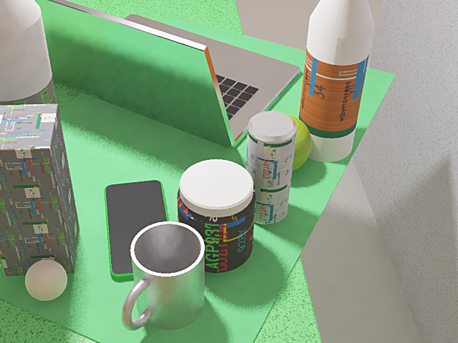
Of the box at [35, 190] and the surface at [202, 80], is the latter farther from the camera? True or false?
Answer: True.
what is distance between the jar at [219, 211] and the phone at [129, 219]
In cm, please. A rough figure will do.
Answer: 16 cm.
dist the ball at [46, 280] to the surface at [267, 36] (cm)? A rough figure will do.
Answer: 174 cm.
